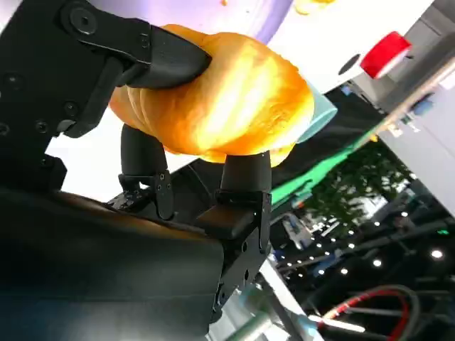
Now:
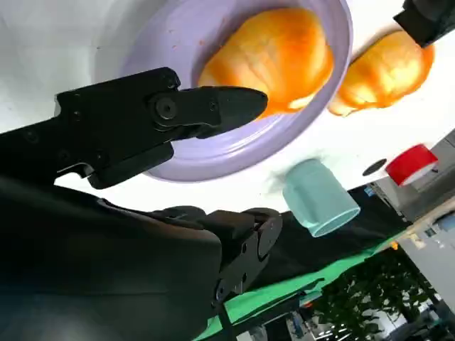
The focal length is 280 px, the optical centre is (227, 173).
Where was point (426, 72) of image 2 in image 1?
out of view
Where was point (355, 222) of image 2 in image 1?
[334, 123]
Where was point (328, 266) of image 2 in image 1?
[314, 167]
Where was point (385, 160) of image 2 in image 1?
[359, 55]
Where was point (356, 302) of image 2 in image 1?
[343, 194]
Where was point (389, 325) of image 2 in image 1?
[372, 208]
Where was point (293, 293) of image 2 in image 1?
[286, 198]
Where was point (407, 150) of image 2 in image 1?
[380, 41]
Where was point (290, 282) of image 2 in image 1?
[281, 188]
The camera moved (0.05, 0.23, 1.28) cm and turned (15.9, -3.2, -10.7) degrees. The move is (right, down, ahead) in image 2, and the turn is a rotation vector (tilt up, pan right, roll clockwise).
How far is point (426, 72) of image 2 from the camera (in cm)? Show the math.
Match in image 1: out of view, so can't triangulate
Estimated depth ≈ 27.4 cm
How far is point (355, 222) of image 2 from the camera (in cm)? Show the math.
Match in image 1: (334, 123)
Lens distortion: small
With the camera's turn undone = (334, 123) rotated by (-15.9, 3.2, 10.7) degrees = (353, 223)
Parallax in x = 353 - 355 = -2 px, too small to triangulate
Estimated depth ≈ 94.2 cm
